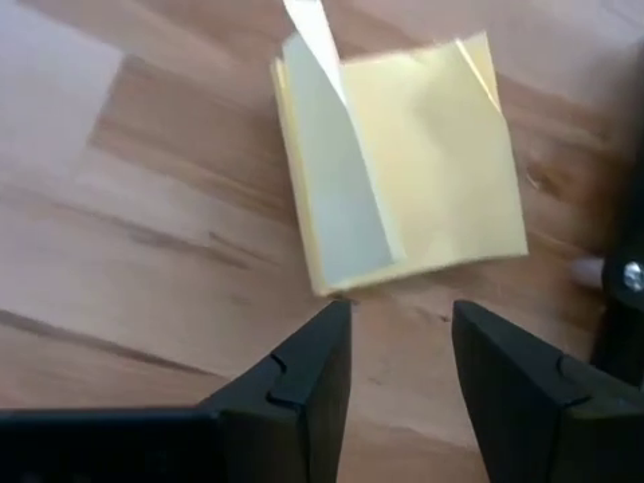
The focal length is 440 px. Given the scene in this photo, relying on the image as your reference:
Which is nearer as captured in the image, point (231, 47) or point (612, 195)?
point (231, 47)

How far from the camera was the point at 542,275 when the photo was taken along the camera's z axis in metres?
0.161

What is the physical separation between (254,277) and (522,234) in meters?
0.097

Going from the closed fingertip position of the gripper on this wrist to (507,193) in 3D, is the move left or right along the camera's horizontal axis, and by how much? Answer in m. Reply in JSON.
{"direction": "right", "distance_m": 0.045}

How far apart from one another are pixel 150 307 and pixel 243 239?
3.6cm

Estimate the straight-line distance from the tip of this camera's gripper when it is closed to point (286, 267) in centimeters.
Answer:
5.4

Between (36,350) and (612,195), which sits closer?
(36,350)

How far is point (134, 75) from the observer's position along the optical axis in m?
0.142

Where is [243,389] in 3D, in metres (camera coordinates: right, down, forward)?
(-0.011, 0.021, 0.063)

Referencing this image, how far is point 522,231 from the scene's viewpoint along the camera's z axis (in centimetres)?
15.3

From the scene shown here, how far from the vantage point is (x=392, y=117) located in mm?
146

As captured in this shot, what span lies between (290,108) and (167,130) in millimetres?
40

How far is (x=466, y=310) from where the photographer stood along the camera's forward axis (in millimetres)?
95

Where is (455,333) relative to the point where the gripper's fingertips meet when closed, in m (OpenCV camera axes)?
(0.010, 0.003, -0.004)

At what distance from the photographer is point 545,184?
16.1 cm

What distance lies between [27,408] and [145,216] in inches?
2.62

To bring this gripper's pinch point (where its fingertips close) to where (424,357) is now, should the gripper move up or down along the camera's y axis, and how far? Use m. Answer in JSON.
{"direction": "down", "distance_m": 0.023}

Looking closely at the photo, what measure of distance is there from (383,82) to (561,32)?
0.262 ft

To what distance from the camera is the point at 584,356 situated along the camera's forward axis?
16.4 centimetres

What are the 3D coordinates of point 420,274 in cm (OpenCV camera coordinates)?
(3.6, 1.2, 15.4)

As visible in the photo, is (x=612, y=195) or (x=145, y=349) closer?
(x=145, y=349)

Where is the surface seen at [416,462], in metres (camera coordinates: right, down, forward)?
(0.035, 0.081, 0.155)

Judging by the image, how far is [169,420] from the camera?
3.6 centimetres

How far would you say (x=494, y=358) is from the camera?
7.7cm

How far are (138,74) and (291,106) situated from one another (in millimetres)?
49
